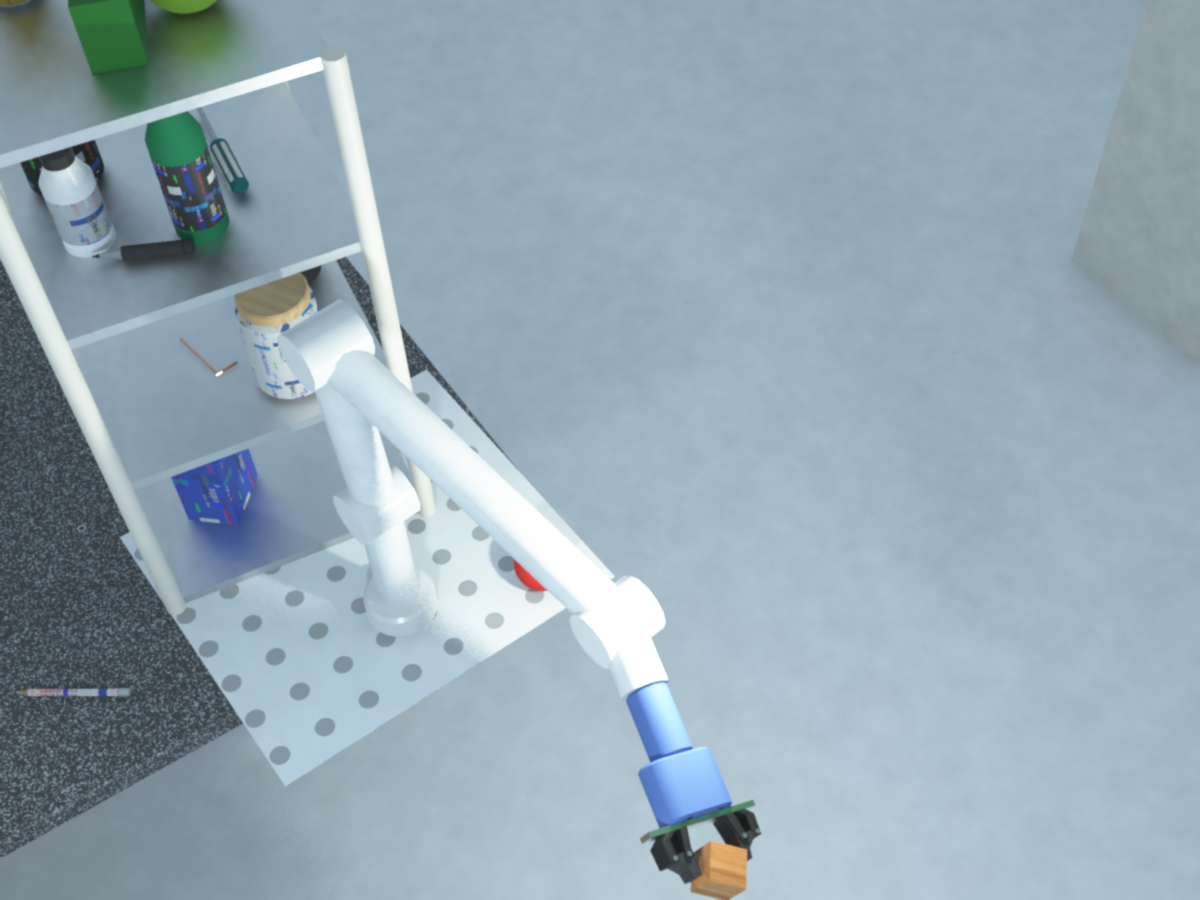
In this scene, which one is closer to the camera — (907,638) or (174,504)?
(174,504)

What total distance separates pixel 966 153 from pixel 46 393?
6.461 ft

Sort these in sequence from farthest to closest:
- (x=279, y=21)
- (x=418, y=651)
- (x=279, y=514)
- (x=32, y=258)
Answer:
(x=279, y=514)
(x=418, y=651)
(x=32, y=258)
(x=279, y=21)

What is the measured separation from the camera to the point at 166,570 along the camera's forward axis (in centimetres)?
165.3

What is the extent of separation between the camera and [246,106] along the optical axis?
1581 millimetres

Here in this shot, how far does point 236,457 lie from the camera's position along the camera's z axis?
1.742m

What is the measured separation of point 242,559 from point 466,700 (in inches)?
27.85

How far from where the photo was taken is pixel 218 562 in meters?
1.740

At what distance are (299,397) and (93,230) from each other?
0.281 m

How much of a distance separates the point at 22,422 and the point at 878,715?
1.308 m

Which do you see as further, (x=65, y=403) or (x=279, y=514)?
(x=65, y=403)

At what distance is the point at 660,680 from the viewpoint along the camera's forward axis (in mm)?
1375

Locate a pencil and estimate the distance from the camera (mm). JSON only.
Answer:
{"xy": [76, 692], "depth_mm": 1644}

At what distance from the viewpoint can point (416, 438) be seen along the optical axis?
1.376 metres

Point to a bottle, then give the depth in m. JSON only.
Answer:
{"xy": [75, 204], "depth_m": 1.396}

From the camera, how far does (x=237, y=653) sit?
167.7 centimetres

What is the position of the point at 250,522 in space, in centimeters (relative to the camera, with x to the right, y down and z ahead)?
(-41.0, 8.5, 177.5)

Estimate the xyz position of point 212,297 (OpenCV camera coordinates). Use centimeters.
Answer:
(-36.3, -14.3, 141.7)

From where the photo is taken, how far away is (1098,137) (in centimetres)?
314.6
